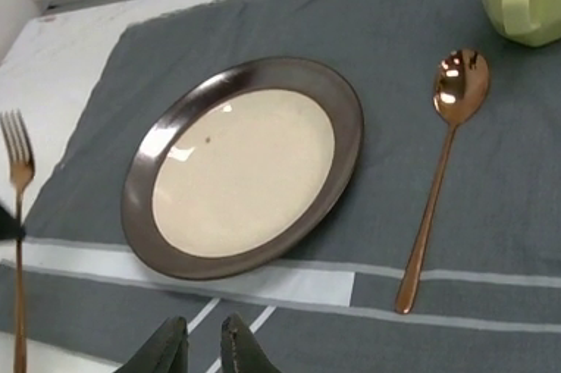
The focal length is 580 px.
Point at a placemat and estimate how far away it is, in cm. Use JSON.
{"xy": [513, 335], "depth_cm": 33.4}
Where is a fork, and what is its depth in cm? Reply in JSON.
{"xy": [21, 143], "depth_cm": 48.4}
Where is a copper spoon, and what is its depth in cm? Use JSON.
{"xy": [461, 85], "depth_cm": 42.2}
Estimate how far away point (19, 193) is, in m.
0.473
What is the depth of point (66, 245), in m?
0.569
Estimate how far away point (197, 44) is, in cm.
62.5
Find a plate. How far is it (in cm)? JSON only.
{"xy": [243, 166], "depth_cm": 50.1}
